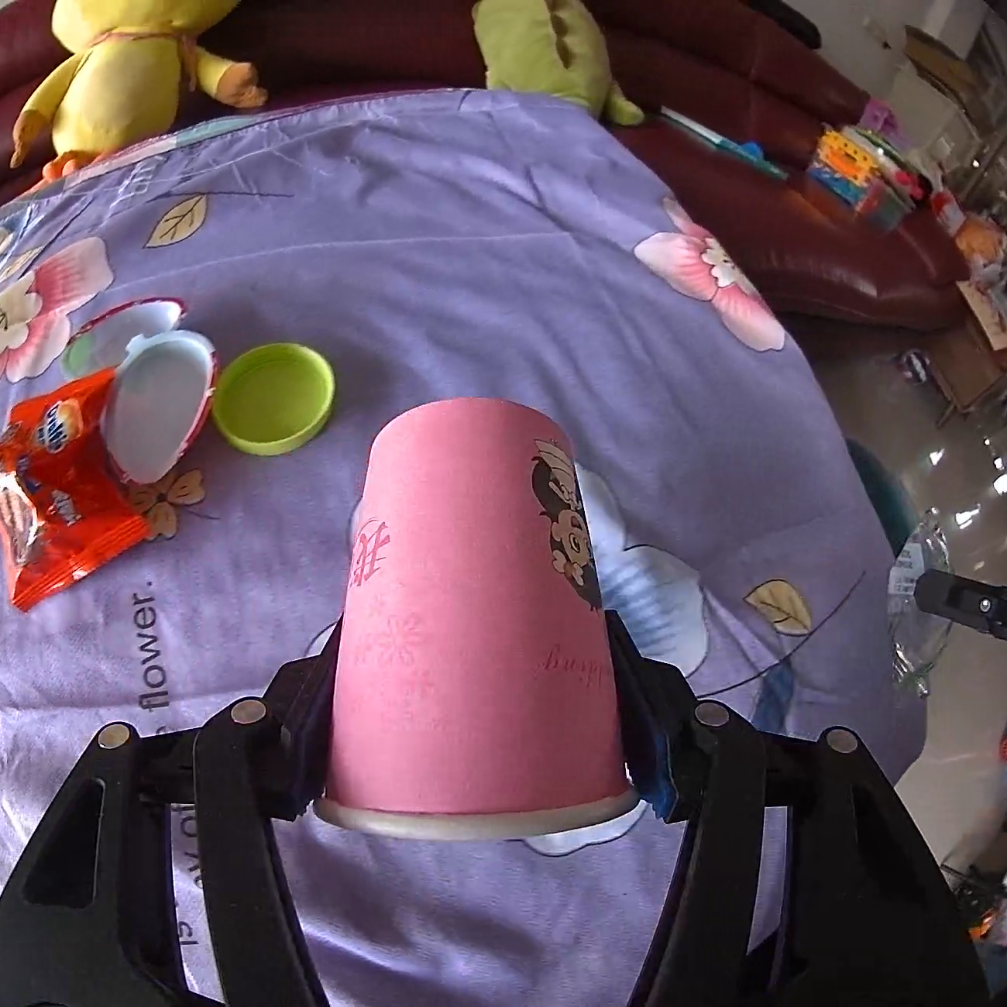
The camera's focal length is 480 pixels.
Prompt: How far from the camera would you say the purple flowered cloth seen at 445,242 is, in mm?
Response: Around 270 mm.

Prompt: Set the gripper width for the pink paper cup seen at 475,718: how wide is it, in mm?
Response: Roughly 50 mm.

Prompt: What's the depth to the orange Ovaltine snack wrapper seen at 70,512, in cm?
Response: That's 13.0 cm.

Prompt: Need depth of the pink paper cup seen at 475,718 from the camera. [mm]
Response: That's 69 mm.

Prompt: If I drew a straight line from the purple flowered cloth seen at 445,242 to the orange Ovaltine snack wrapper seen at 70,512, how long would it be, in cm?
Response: About 25.5 cm.

